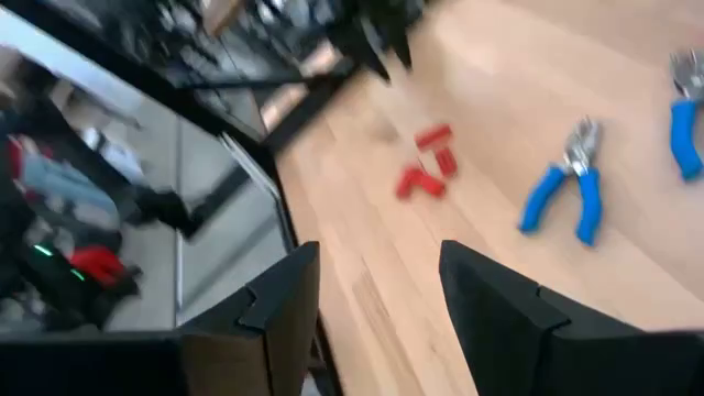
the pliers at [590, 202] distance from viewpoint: 32.1 centimeters
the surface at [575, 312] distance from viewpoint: 6.2 centimeters
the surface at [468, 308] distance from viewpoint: 8.8 centimeters
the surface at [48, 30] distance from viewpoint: 50.6 centimeters
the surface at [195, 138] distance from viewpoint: 372.5 centimeters
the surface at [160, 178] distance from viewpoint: 382.3 centimeters
